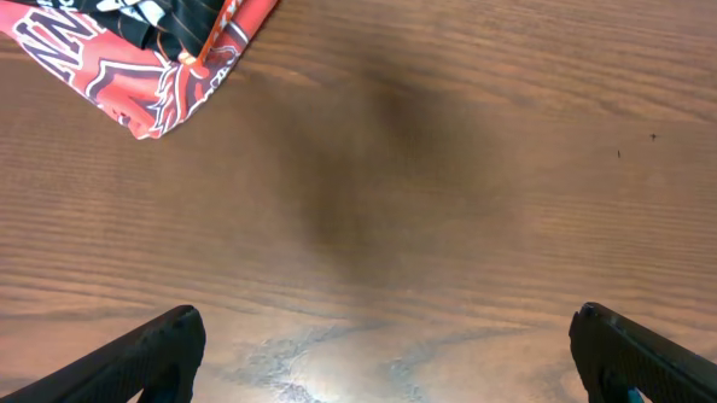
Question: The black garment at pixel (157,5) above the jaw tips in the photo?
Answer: yes

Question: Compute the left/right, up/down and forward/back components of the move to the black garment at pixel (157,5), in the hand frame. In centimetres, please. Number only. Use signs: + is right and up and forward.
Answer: -14.6, +6.7, +19.8

